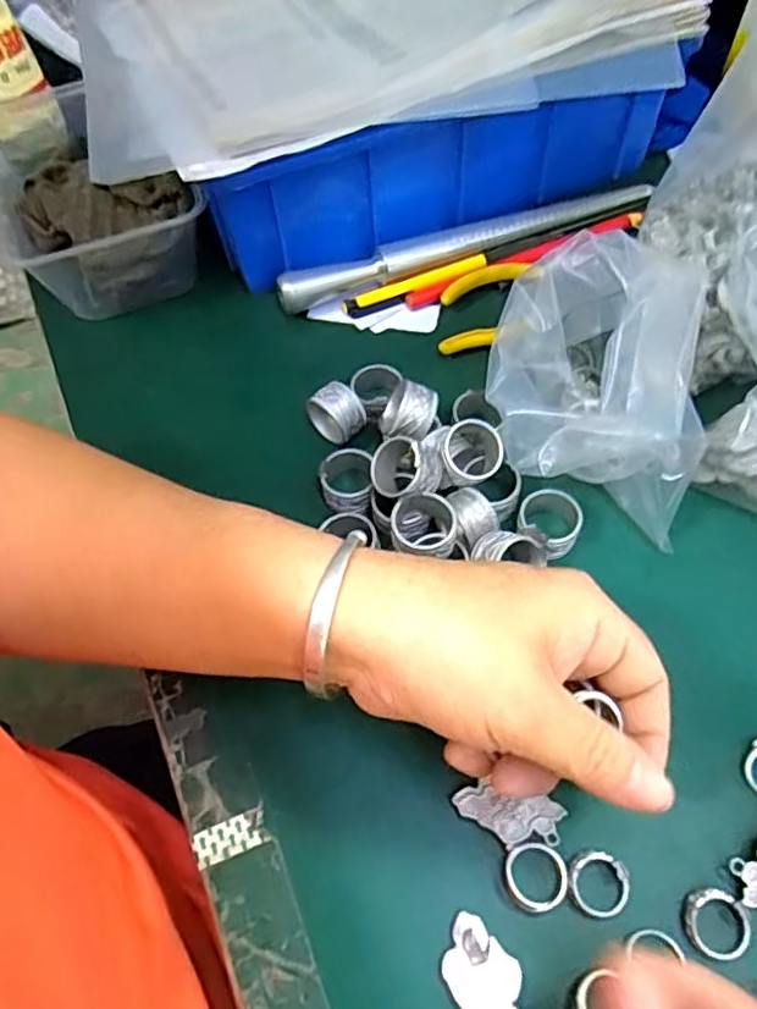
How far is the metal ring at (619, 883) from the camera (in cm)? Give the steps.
Edges: (599, 850), (599, 920)
True span ~ 2.4 cm
Span in pixels = 920 - 850 = 70 px
Focal length ~ 690 px
Depth = focal length * true span / span in pixels = 690 * 2.4 / 70 = 23.7 cm
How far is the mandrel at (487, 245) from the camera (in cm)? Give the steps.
Edges: (278, 297), (650, 195)
True span ~ 22.5 cm
Span in pixels = sqrt((650 - 278)**2 + (297 - 195)**2) = 386 px
Depth = focal length * true span / span in pixels = 690 * 22.5 / 386 = 40.2 cm
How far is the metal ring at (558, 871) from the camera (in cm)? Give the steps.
Edges: (534, 840), (534, 915)
True span ~ 2.6 cm
Span in pixels = 915 - 840 = 75 px
Depth = focal length * true span / span in pixels = 690 * 2.6 / 75 = 23.9 cm
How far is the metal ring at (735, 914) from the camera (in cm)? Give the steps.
Edges: (716, 888), (716, 962)
True span ~ 2.5 cm
Span in pixels = 962 - 888 = 74 px
Depth = focal length * true span / span in pixels = 690 * 2.5 / 74 = 23.3 cm
